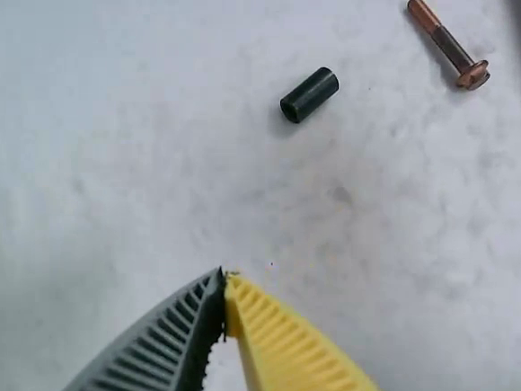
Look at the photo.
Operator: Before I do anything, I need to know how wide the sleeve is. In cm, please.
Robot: 1.7 cm.
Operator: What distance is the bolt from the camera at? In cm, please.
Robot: 26.2 cm.
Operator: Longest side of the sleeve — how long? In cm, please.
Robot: 3.8 cm.
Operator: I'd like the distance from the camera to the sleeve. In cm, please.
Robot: 24.1 cm.
